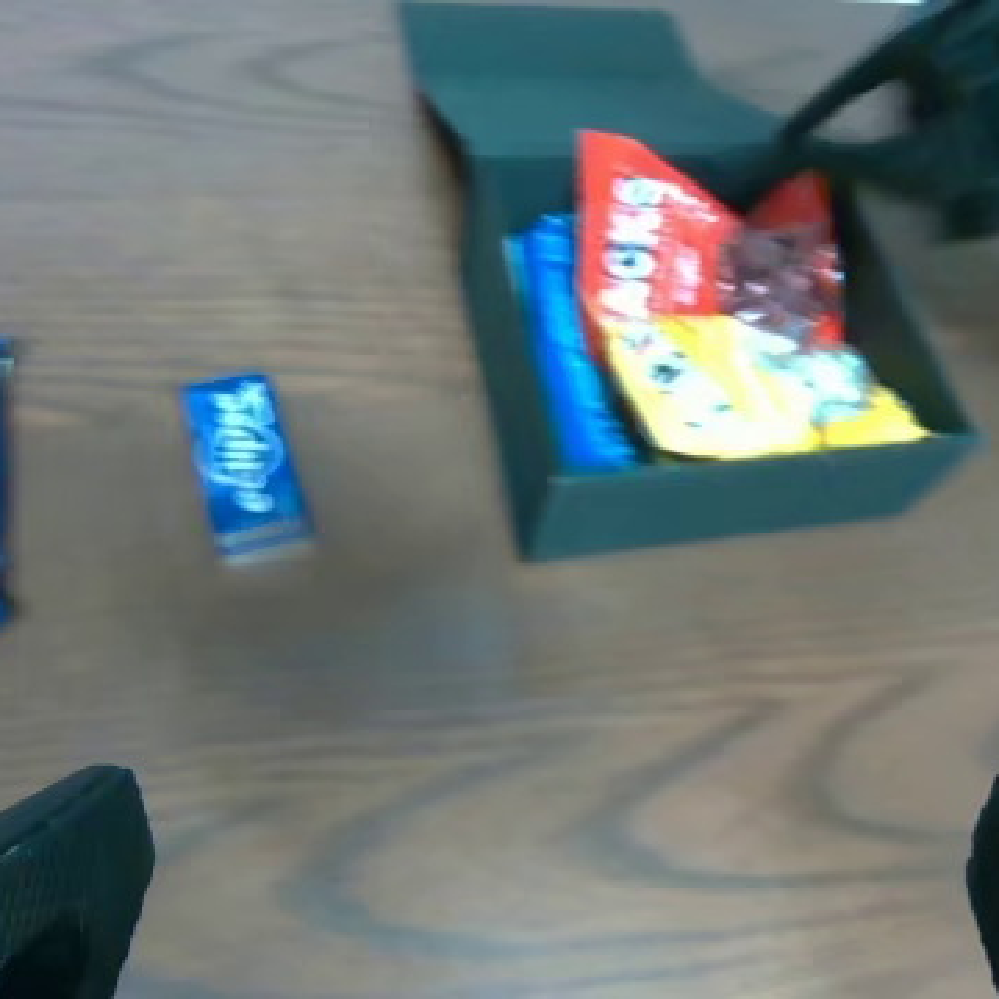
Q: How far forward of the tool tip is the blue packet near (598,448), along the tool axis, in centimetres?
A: Roughly 29.0 centimetres.
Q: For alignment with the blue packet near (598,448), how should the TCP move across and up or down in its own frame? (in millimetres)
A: 20 millimetres to the right, 79 millimetres down.
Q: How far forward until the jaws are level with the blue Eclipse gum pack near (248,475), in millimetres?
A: Roughly 280 millimetres.
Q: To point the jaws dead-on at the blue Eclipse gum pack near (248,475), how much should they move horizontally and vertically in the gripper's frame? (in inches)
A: 5.1 inches to the left, 3.5 inches down.
